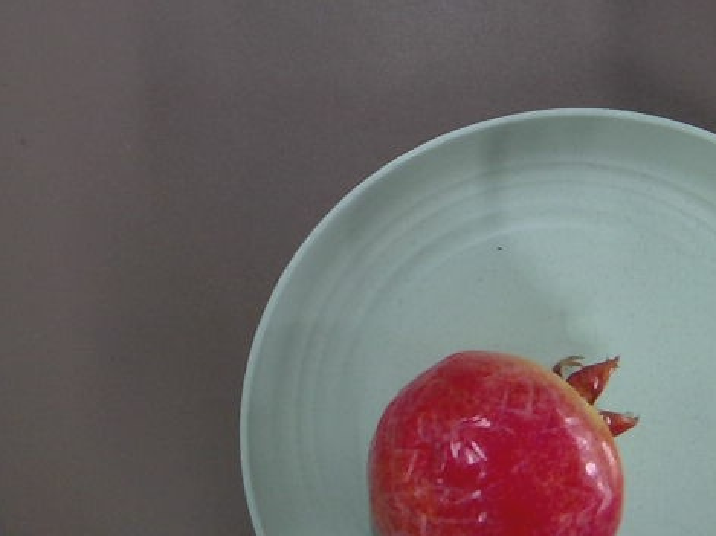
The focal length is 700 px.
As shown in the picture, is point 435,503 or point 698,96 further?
point 698,96

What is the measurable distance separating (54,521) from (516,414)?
0.20 m

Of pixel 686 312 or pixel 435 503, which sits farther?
pixel 686 312

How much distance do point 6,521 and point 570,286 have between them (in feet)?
0.82

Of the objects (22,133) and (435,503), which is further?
(22,133)

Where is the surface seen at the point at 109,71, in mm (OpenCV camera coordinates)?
(-100, -79, 278)

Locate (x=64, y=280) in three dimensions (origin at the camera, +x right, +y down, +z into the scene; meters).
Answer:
(-0.120, 0.005, 0.286)

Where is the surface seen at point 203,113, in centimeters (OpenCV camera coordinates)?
(-6.1, -6.1, 27.6)

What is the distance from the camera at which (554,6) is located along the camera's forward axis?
0.859 ft

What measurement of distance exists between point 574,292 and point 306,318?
0.328 ft

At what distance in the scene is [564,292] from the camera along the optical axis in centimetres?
26.4

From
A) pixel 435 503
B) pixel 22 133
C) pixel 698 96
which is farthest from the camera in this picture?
pixel 22 133

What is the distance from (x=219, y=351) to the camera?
0.929ft

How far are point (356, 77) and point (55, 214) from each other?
0.440ft

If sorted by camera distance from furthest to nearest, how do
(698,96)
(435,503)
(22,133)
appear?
1. (22,133)
2. (698,96)
3. (435,503)

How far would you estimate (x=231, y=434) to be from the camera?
285 mm

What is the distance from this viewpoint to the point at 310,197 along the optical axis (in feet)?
0.90

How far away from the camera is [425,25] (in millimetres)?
266

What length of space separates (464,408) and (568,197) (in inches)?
3.85

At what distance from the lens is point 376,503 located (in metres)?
0.21

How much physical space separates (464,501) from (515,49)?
164mm

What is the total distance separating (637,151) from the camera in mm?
245

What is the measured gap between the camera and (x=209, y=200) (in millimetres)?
279
